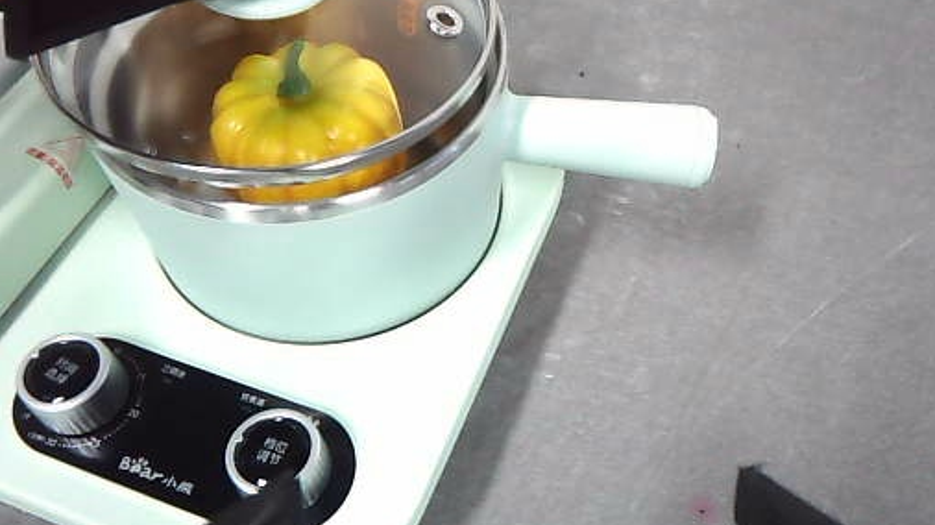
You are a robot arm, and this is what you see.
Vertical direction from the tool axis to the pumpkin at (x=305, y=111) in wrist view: Up
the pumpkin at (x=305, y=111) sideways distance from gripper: Left by 3.3 inches
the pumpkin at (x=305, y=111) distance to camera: 13.2 inches
